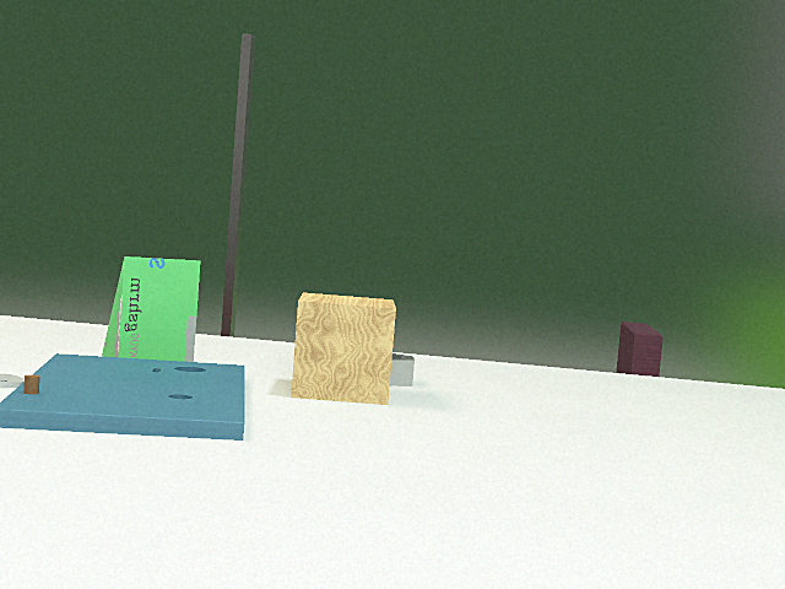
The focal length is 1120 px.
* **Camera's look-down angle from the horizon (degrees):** 5 degrees
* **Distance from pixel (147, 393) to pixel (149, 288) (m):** 0.13 meters
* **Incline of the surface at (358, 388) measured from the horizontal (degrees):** 90 degrees
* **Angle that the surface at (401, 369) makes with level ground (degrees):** 90 degrees
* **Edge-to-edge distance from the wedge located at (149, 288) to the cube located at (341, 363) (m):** 0.07 meters
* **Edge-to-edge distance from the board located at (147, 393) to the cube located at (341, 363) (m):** 0.03 meters
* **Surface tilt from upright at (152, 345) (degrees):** 0 degrees
